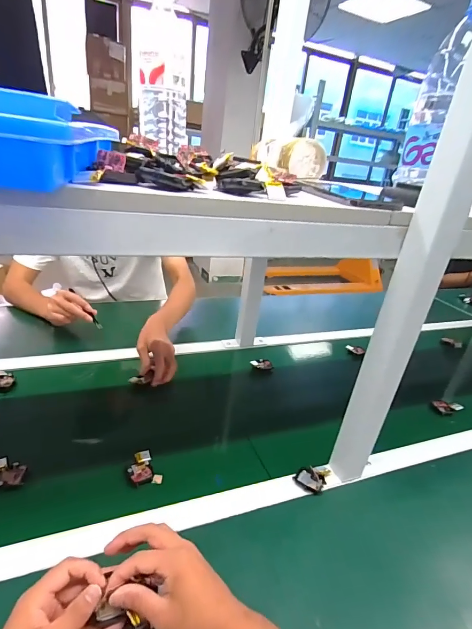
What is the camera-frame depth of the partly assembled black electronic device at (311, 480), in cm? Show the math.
Opposite edges: (294, 474), (329, 474)
Physical size parallel to the image plane: about 5.7 cm
Size in the image = 329 - 294 = 35 px
Focal length: about 350 px
Depth = focal length * physical size / size in the image = 350 * 5.7 / 35 = 57.0 cm
